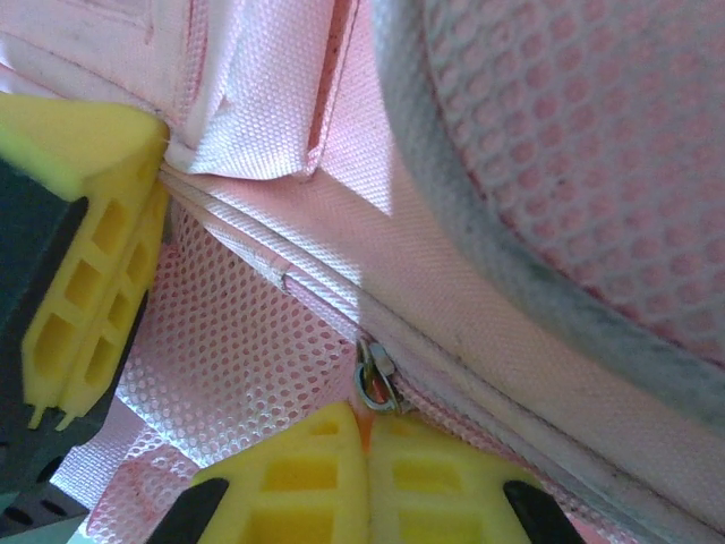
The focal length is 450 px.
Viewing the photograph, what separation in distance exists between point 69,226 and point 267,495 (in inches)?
1.99

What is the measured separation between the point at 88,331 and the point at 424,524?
6.7cm

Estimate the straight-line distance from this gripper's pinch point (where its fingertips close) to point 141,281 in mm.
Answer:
59

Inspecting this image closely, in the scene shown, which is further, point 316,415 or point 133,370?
point 133,370

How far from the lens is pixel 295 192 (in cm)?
9.2

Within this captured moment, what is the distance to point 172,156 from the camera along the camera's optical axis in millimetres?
95

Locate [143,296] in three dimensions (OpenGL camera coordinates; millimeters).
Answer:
(-49, -6, -101)

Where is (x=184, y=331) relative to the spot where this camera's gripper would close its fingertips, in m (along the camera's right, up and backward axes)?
(-0.044, 0.019, -0.014)

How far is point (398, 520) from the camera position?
0.183ft

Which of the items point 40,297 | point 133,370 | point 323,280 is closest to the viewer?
point 40,297

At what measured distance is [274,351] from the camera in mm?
100

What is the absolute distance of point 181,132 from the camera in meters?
0.096

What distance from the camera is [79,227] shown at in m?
0.072

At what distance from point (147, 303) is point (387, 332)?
0.063m

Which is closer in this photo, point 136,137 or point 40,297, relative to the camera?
point 40,297

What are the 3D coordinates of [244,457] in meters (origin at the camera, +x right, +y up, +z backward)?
(-0.018, -0.029, -0.070)

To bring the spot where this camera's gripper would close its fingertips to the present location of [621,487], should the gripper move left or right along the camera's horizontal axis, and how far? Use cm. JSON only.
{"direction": "right", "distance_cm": 4.0}

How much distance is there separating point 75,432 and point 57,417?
1.0cm

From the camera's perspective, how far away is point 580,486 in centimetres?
7.1

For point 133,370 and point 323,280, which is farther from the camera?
point 133,370

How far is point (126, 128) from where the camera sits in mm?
88

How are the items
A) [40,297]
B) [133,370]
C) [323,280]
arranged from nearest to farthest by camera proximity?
[40,297]
[323,280]
[133,370]

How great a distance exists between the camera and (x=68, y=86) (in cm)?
11.4

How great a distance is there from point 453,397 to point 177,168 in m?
0.073

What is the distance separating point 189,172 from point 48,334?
0.042 meters

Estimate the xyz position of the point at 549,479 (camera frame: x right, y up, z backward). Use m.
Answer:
(0.031, -0.034, -0.072)
